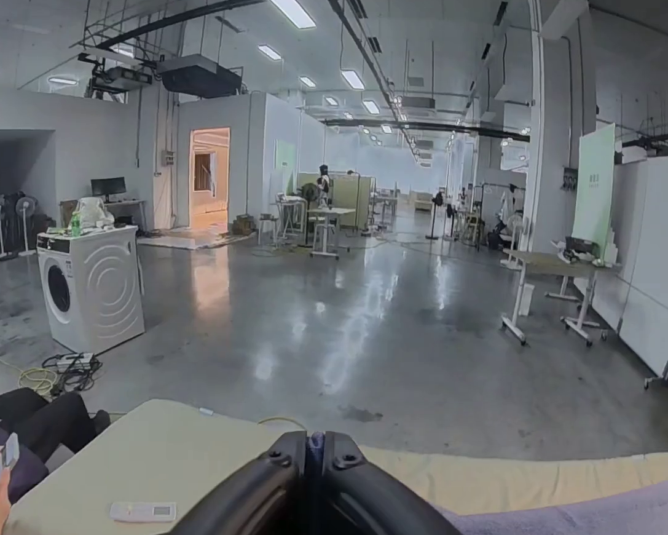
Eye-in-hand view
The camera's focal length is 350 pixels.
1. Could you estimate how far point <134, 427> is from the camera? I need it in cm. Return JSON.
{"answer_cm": 86.8}
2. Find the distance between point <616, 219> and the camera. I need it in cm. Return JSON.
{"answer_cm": 307.0}
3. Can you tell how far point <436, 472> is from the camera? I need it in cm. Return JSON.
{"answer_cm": 79.0}
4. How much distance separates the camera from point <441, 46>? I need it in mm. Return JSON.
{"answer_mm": 6070}
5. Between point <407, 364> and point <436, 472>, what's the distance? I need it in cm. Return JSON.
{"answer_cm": 159.2}
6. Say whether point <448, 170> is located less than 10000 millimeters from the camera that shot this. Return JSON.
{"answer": true}
